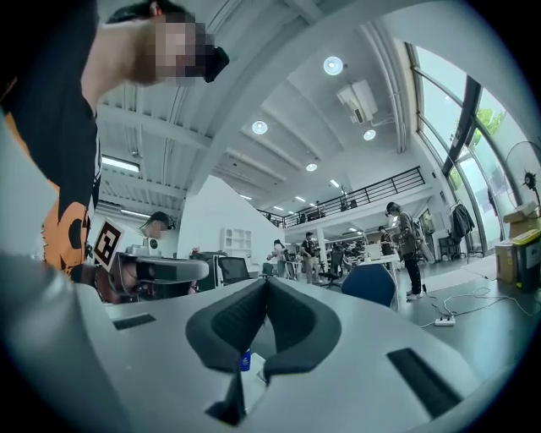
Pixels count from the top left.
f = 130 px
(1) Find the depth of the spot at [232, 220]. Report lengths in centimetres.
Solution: 396.7 centimetres
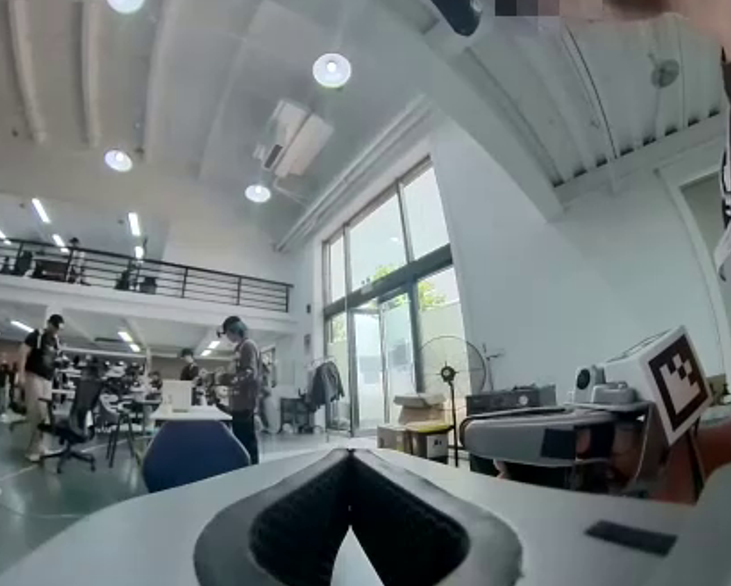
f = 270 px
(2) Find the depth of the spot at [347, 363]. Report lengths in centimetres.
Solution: 515.6 centimetres
